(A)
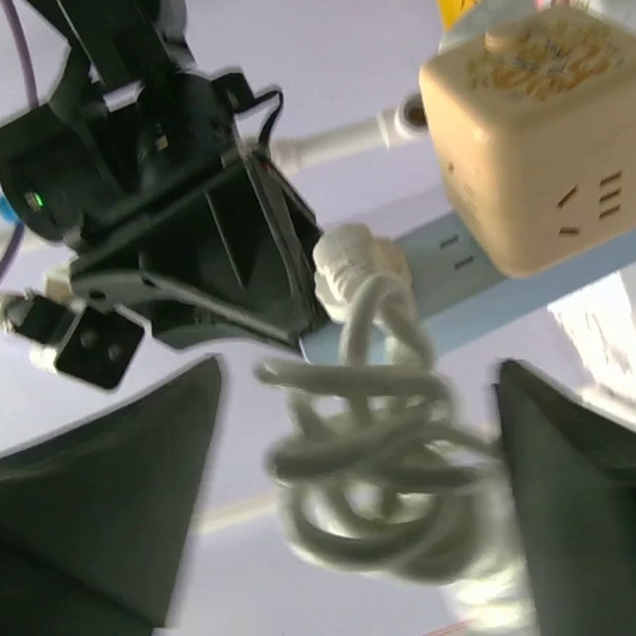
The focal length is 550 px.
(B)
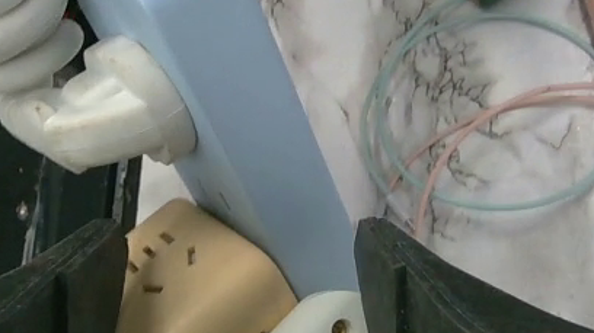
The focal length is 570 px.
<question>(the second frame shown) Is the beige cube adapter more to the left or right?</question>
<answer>left</answer>
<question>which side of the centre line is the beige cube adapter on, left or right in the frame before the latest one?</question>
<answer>right</answer>
